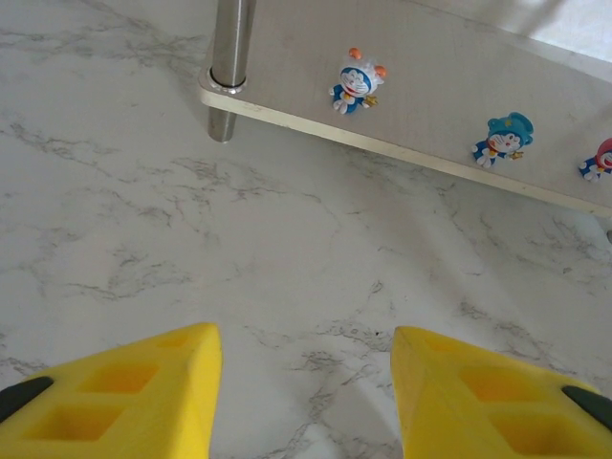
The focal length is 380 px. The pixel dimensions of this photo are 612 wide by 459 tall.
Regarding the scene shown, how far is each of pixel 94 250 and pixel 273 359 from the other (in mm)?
151

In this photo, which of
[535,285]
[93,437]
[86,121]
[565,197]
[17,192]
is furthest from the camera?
[535,285]

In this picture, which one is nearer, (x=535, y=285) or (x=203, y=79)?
(x=203, y=79)

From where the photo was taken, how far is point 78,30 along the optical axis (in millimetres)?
347

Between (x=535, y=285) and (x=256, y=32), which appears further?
(x=535, y=285)

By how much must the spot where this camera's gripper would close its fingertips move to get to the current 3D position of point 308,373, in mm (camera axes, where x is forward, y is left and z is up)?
(178, -2, -77)

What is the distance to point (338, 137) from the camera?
11.91 inches

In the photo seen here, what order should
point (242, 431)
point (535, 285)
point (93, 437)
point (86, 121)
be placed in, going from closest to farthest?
1. point (93, 437)
2. point (242, 431)
3. point (86, 121)
4. point (535, 285)

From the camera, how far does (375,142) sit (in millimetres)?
304

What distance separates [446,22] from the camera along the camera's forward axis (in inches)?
16.10

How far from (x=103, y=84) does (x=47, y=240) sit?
152mm

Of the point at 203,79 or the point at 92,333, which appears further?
the point at 203,79

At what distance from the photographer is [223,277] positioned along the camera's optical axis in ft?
0.937

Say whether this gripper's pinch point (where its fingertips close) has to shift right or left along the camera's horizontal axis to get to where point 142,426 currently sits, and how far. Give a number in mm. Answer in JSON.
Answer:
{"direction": "left", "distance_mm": 24}

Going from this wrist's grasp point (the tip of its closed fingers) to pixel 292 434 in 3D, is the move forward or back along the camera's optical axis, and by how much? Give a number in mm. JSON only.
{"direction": "forward", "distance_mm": 157}

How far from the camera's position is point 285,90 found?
297 mm

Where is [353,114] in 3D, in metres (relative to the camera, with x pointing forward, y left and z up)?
(0.306, -0.040, 0.093)

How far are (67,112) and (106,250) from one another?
0.426 feet

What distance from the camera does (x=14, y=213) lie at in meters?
0.263

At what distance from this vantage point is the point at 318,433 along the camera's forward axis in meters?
0.257

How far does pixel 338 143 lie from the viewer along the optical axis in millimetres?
375

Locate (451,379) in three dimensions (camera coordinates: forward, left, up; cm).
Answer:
(6.5, -2.6, -2.7)

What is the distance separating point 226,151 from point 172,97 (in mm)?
74

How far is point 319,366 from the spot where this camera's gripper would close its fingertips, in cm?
19.6

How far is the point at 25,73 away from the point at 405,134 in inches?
12.80

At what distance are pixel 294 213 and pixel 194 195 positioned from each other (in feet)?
0.278

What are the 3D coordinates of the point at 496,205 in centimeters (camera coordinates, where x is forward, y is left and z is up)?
(40.2, -20.7, 2.5)
